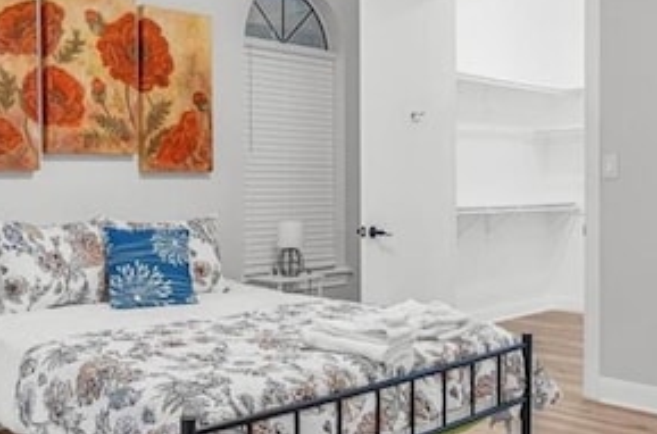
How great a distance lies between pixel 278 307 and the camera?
3.33 meters

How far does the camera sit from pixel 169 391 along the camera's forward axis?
79.3 inches

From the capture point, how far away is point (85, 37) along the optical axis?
3846 millimetres

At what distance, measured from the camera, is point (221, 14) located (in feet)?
14.9

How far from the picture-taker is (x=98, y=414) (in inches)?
83.0

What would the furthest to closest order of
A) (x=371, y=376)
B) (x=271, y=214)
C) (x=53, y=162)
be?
1. (x=271, y=214)
2. (x=53, y=162)
3. (x=371, y=376)

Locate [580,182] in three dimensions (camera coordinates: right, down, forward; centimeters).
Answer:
(227, -32, 713)

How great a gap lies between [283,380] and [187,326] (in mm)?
850

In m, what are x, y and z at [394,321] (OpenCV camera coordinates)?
(0.22, 0.35, 2.63)

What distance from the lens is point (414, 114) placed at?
4527 mm

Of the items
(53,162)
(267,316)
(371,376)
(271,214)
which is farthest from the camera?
(271,214)

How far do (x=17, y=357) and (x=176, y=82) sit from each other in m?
2.06

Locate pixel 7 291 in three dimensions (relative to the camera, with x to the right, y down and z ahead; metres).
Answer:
(-1.36, 0.32, 3.18)

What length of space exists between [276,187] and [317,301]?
1.58 metres

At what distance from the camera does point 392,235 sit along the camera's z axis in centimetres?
435

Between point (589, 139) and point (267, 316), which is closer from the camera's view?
point (267, 316)

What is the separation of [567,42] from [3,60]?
5.25 meters

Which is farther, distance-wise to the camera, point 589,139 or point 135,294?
point 589,139

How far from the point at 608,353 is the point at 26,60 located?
335cm

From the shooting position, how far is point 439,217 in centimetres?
473

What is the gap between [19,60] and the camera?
143 inches

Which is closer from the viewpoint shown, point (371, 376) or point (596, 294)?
point (371, 376)

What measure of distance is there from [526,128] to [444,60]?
2391mm
